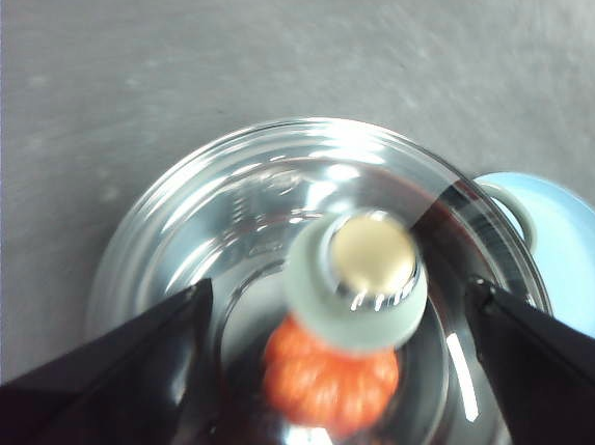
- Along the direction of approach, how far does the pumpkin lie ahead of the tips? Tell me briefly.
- 9.0 cm.
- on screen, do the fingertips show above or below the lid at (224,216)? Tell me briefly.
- In the 2D image, the fingertips are below the lid at (224,216).
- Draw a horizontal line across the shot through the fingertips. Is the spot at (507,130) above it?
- Yes.
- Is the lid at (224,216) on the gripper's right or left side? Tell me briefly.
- Confirmed: left.
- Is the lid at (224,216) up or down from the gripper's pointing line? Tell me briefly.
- Go down.
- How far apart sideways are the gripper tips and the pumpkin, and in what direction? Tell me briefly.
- Close to 1.0 cm to the left.
